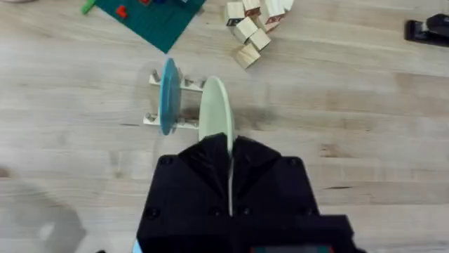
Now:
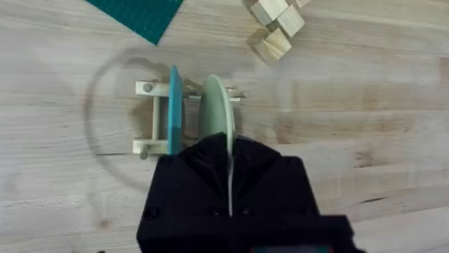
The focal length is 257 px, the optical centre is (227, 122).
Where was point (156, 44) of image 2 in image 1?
[166, 53]
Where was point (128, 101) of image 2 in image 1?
[144, 89]
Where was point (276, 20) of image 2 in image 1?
[249, 37]
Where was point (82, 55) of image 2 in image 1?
[118, 58]
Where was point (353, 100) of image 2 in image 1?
[317, 101]
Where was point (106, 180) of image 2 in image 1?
[124, 143]
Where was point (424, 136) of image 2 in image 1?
[386, 137]
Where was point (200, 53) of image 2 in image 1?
[196, 60]
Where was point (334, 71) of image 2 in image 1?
[300, 78]
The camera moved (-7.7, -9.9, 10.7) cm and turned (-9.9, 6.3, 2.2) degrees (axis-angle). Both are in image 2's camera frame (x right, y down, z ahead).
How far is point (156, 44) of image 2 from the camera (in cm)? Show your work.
In image 1: (166, 53)
Lens distortion: small
Without the rotation = (166, 53) rotated by (9.9, -6.3, -2.2) degrees = (126, 2)
Parallax in y = 2 − 44 = -42 px
Pixels from centre = 2 − 122 = -120 px
Depth = (focal length × move down − pixels from centre × move ahead) ÷ parallax = (257 × (-9.9) − (-120) × 10.7) ÷ (-42) = (-2544.3 − (-1284)) ÷ (-42) = -1260.3 ÷ (-42) = 30.0 cm
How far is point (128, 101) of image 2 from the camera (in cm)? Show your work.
In image 1: (144, 89)
Lens distortion: small
Without the rotation = (144, 89) rotated by (9.9, -6.3, -2.2) degrees = (105, 44)
Parallax in y = 44 − 101 = -57 px
Pixels from centre = 44 − 122 = -78 px
Depth = (focal length × move down − pixels from centre × move ahead) ÷ parallax = (257 × (-9.9) − (-78) × 10.7) ÷ (-57) = (-2544.3 − (-834.6)) ÷ (-57) = -1709.7 ÷ (-57) = 30.0 cm
